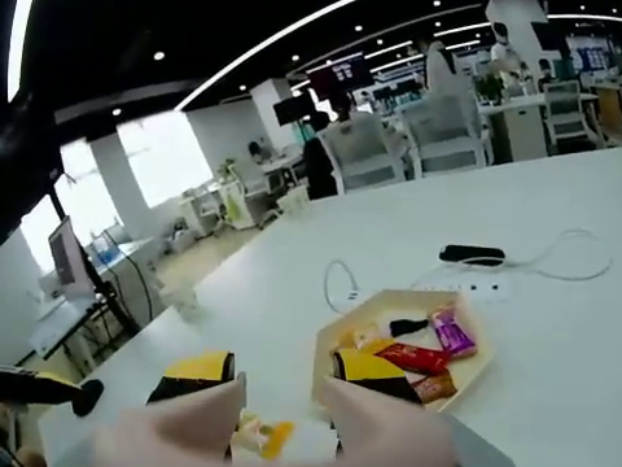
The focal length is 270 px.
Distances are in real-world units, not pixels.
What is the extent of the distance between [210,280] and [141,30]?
3166 millimetres

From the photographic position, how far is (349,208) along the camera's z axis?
0.864 metres

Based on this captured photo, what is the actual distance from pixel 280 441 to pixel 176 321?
433 mm

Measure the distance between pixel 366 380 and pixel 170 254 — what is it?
192.38 inches

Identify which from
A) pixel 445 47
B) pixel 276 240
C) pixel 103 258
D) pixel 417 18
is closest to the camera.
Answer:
pixel 276 240

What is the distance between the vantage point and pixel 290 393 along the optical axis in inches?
11.69

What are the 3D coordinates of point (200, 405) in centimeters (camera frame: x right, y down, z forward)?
(-3.0, 4.9, 6.2)

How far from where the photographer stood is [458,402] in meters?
0.204

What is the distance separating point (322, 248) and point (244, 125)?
601.4 centimetres

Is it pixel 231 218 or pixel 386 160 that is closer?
pixel 386 160

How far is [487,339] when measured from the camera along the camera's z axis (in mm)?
242

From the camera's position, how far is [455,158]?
148.5cm

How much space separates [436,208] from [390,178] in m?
1.229

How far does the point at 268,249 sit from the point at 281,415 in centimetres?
54.7

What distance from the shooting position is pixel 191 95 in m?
4.298

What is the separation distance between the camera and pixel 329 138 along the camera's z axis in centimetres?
179.9

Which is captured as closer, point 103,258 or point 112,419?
point 112,419

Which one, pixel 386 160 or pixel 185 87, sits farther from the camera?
pixel 185 87

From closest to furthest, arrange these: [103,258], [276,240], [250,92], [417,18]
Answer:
[276,240] < [103,258] < [417,18] < [250,92]

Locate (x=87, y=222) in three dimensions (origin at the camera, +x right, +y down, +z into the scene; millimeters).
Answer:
(-3502, -150, 3269)

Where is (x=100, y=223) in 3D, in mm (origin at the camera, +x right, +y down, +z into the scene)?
(-3362, -134, 3458)

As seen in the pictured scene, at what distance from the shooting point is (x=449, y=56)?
1.501 metres

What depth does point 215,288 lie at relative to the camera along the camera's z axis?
0.654m
